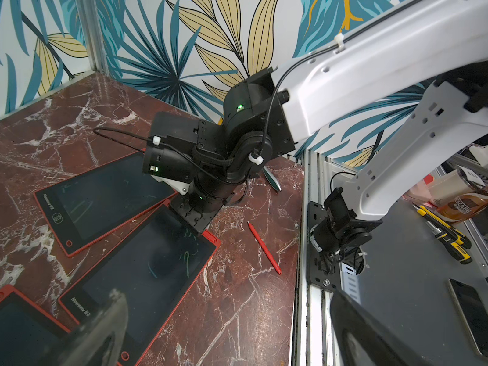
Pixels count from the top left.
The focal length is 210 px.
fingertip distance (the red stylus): 356 mm
